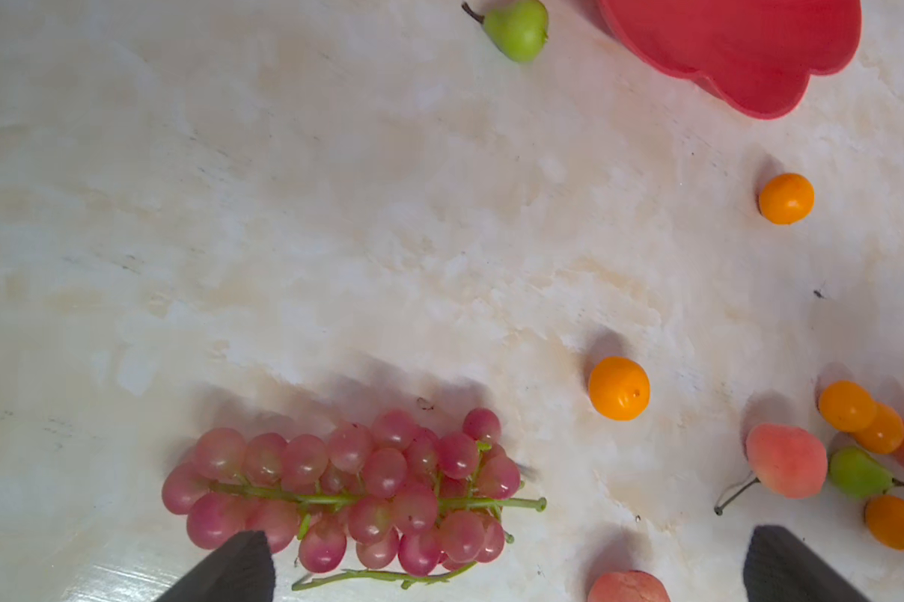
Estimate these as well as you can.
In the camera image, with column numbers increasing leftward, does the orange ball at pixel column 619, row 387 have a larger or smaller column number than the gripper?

smaller

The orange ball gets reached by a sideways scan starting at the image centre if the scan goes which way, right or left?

right

